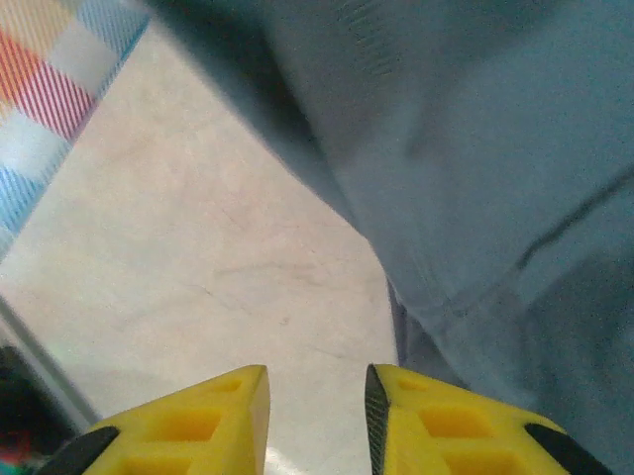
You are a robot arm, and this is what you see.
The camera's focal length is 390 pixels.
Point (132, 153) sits 514 mm from the camera.
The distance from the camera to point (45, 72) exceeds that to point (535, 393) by 400 mm.
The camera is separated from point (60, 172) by 593 mm.
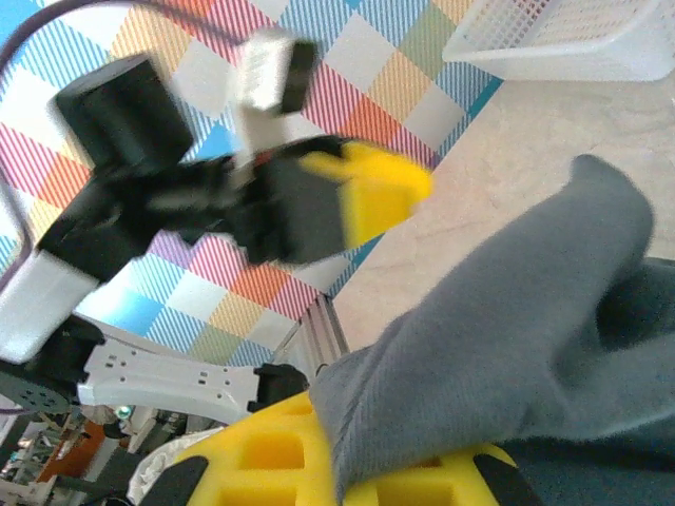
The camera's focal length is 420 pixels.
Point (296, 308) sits 843 mm from the camera.
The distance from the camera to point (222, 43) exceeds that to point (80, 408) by 143 mm.
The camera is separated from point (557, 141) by 503 mm.
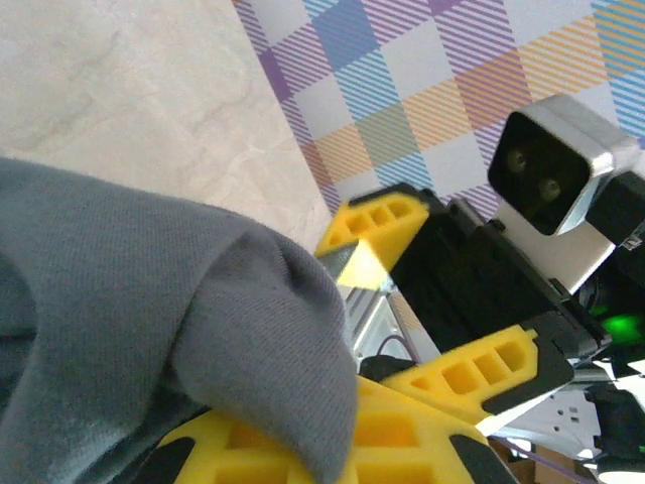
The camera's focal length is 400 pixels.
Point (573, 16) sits 497 mm from the camera.
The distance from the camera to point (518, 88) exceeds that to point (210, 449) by 496 mm.
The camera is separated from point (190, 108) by 483 mm.
